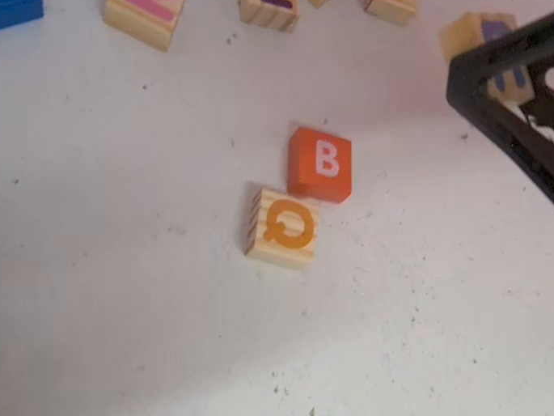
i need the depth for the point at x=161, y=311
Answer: 0.239 m
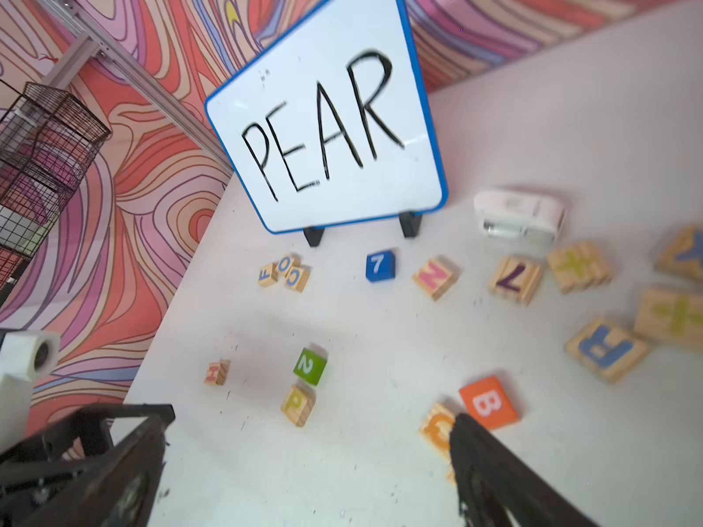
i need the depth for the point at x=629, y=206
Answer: 0.274 m
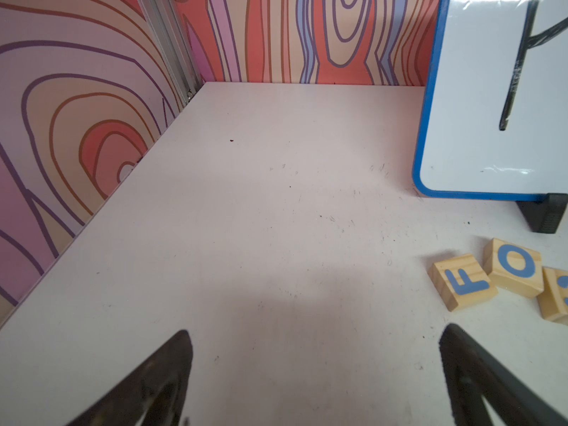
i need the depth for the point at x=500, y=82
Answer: 0.151 m
